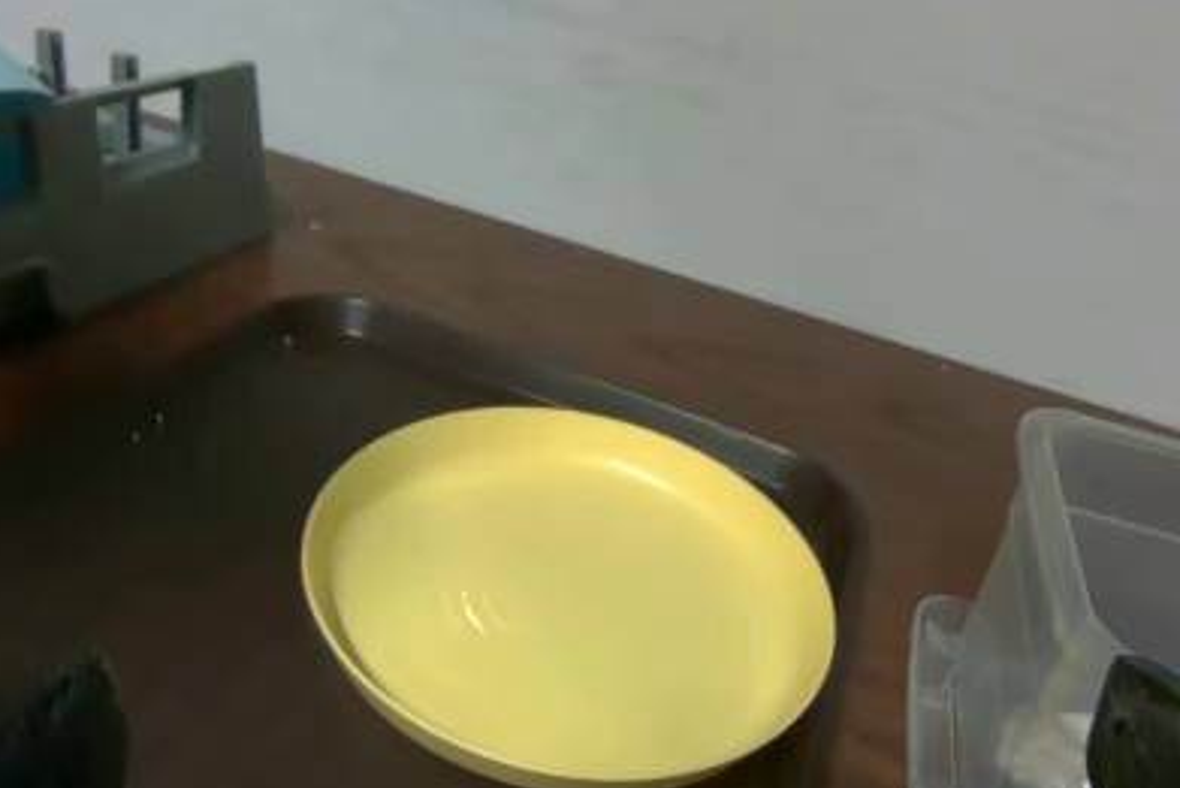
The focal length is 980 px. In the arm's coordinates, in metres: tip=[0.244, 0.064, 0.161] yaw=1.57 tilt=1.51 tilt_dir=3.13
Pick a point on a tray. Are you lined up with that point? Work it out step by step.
Tray: pixel (116, 547)
Spot straight below the gripper: below the image
Gap right in the image ≈ -0.144 m
Gap up in the image ≈ 0.200 m
Image right, in the arm's axes = (cos(yaw), sin(yaw)) = (cos(1.57), sin(1.57)) = (0.001, 1.000)
Image up, in the arm's axes = (-sin(yaw), cos(yaw)) = (-1.000, 0.001)
Move = gap right · image right + gap up · image up = -0.144 · (0.001, 1.000) + 0.200 · (-1.000, 0.001) = (-0.200, -0.144) m
Target = tip + move = (0.244, 0.064) + (-0.200, -0.144) = (0.044, -0.080) m
Distance to move = √((-0.200)² + (-0.144)²) = 0.246 m
Lined up (within 0.02 m)? 0.246 ≥ 0.02, so no
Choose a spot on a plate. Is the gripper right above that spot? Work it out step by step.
Plate: pixel (565, 584)
Spot straight below the gripper: below the image
Gap right in the image ≈ 0.012 m
Gap up in the image ≈ 0.212 m
Image right, in the arm's axes = (cos(yaw), sin(yaw)) = (cos(1.57), sin(1.57)) = (0.001, 1.000)
Image up, in the arm's axes = (-sin(yaw), cos(yaw)) = (-1.000, 0.001)
Move = gap right · image right + gap up · image up = 0.012 · (0.001, 1.000) + 0.212 · (-1.000, 0.001) = (-0.212, 0.012) m
Target = tip + move = (0.244, 0.064) + (-0.212, 0.012) = (0.032, 0.076) m
Distance to move = √((-0.212)² + 0.012²) = 0.212 m
Lined up (within 0.02 m)? 0.212 ≥ 0.02, so no
